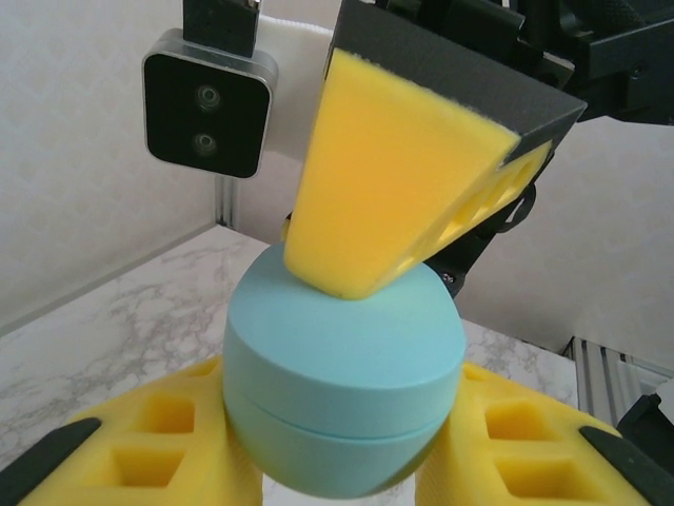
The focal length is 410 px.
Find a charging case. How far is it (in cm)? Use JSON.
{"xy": [342, 389], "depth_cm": 5.3}
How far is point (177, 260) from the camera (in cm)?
72.8
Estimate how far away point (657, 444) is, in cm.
36.3
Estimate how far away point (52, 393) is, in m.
0.462
